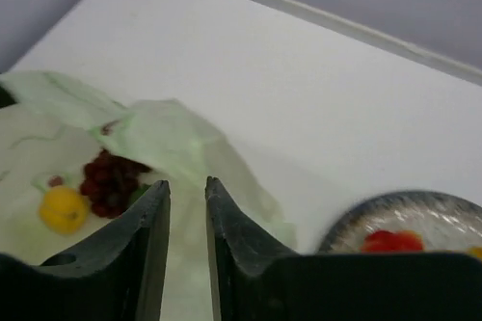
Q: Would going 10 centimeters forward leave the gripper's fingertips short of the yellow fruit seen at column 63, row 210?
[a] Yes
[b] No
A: [a] Yes
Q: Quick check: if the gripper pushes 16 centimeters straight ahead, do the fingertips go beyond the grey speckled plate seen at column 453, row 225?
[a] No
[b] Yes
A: [b] Yes
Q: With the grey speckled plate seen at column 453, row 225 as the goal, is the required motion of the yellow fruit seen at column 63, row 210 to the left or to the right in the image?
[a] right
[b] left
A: [a] right
